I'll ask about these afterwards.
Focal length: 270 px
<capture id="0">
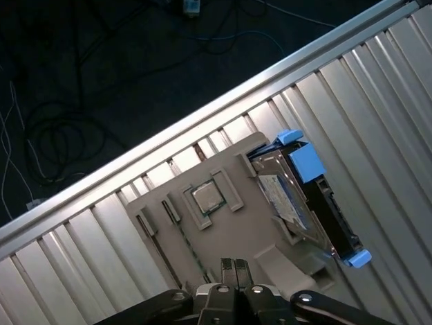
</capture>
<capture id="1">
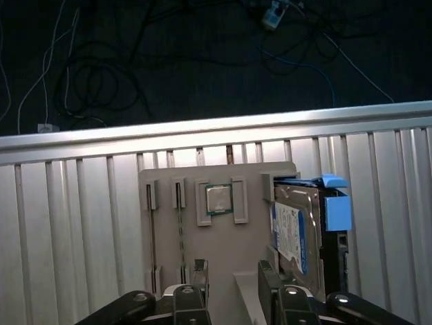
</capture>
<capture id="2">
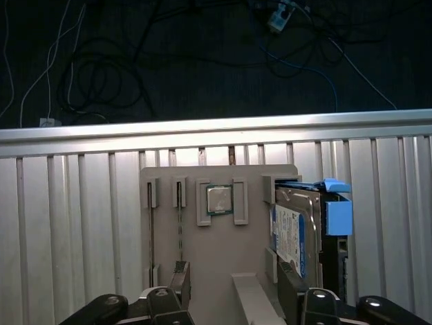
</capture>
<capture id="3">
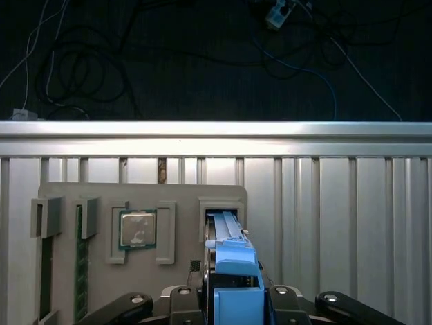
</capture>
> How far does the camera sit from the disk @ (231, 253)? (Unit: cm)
about 12.3 cm
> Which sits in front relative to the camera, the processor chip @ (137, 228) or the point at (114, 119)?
the processor chip @ (137, 228)
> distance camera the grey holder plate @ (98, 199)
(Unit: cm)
about 26.5 cm
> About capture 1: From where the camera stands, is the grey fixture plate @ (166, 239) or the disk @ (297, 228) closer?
the disk
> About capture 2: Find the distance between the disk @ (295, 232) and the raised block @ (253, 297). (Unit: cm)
about 8.4 cm
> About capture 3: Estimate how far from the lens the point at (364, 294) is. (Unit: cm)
about 28.0 cm
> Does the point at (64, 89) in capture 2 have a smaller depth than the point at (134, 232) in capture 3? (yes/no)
no
